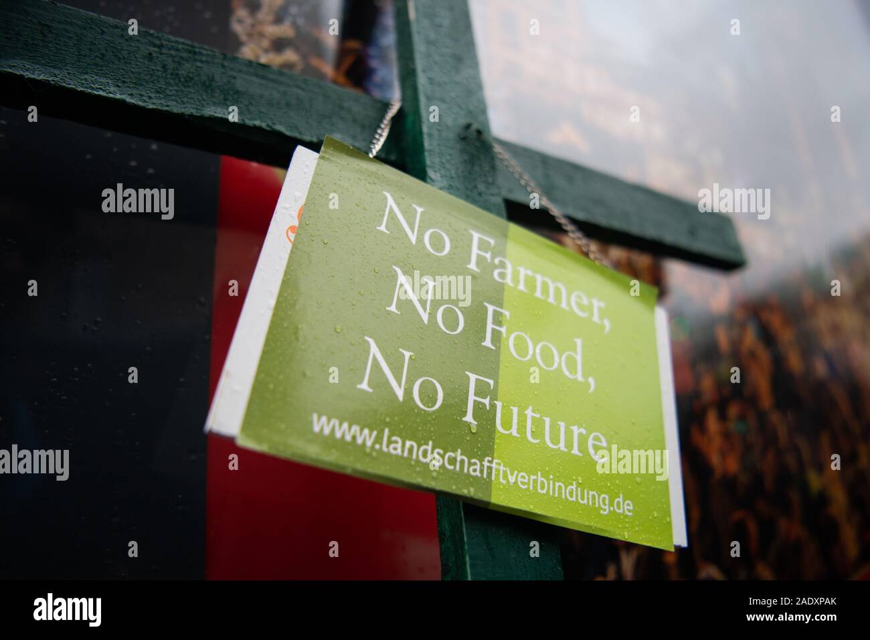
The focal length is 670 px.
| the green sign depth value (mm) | 281 |
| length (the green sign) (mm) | 195 |
